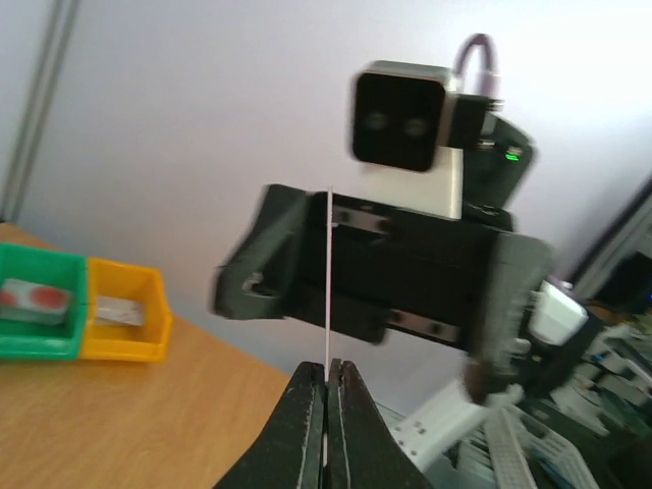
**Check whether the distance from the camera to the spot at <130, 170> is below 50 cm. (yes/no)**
No.

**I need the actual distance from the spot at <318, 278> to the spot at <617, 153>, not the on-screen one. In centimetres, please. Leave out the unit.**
67.8

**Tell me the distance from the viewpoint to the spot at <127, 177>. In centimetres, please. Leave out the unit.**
74.1

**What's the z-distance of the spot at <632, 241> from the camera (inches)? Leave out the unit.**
26.1

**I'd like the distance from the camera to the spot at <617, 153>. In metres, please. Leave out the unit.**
0.650

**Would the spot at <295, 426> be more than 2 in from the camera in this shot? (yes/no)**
Yes.

